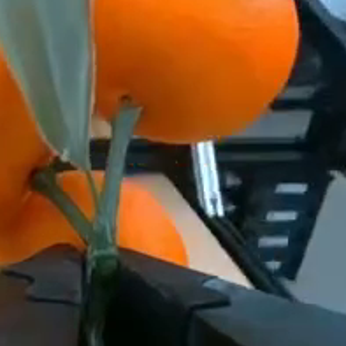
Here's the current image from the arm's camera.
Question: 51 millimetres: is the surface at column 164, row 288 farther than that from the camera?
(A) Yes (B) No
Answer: (A) Yes

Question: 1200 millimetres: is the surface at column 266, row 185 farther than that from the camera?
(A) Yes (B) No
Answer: (B) No

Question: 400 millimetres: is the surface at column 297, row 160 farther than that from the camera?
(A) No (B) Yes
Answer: (B) Yes

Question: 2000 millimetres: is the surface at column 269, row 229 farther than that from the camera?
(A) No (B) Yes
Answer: (A) No

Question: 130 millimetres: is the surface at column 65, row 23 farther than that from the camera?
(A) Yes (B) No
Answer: (B) No

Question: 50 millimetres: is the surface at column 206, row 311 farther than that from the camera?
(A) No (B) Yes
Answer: (B) Yes

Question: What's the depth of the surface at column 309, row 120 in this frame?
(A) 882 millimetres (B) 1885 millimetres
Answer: (A) 882 millimetres

